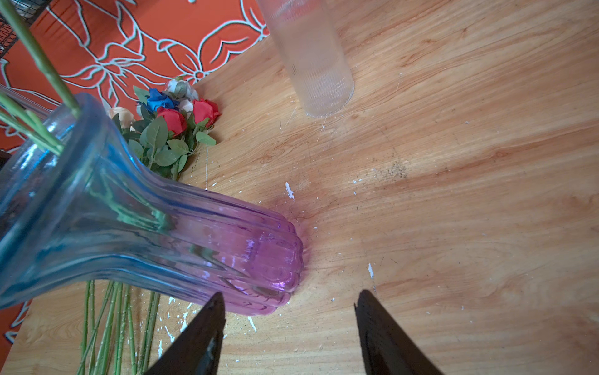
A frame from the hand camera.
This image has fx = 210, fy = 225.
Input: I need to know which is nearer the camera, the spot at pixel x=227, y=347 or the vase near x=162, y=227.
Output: The vase near x=162, y=227
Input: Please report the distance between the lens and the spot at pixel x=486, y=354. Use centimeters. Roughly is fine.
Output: About 15 cm
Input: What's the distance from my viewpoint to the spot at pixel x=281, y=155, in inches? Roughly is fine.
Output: About 13 in
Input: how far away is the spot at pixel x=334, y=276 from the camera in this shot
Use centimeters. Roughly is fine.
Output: About 22 cm
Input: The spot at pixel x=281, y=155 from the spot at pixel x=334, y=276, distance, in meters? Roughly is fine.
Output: About 0.18 m
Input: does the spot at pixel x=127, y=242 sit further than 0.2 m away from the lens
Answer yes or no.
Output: No
